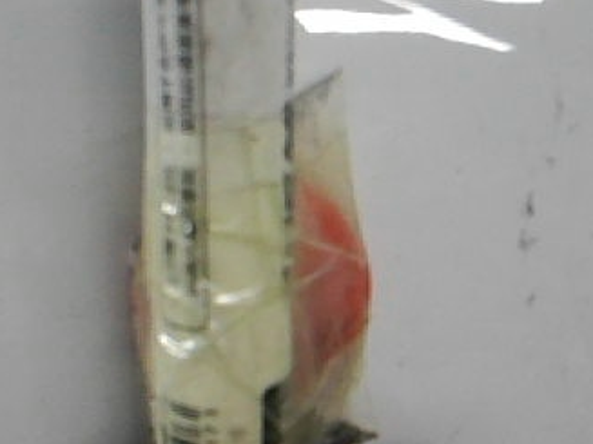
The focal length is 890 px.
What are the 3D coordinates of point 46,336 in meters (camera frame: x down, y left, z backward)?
(0.015, 0.033, -0.116)

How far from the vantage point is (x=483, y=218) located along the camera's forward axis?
121mm

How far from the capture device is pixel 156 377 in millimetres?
96

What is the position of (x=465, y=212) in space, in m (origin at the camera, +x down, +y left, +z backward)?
(-0.001, -0.022, -0.121)

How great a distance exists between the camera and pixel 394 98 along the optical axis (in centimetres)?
11.6

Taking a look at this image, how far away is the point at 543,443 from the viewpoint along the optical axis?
0.13 meters

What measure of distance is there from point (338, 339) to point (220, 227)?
2.5 centimetres

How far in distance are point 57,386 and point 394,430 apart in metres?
0.05

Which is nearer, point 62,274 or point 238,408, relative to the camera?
point 238,408

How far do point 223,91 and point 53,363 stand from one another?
50 mm

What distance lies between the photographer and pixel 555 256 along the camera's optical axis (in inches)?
4.86

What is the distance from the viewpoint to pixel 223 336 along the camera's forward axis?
3.62 inches

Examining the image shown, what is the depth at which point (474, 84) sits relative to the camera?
0.12 m

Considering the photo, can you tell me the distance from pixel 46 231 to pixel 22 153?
1.0 centimetres

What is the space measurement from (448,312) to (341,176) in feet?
0.08

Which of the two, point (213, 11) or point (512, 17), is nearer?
point (213, 11)

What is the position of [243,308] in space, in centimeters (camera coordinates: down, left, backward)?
(0.9, 0.5, -9.2)

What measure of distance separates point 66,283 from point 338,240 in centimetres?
3.7

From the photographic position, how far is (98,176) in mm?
113

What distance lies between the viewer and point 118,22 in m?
0.11

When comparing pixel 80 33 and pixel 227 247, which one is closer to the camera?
pixel 227 247
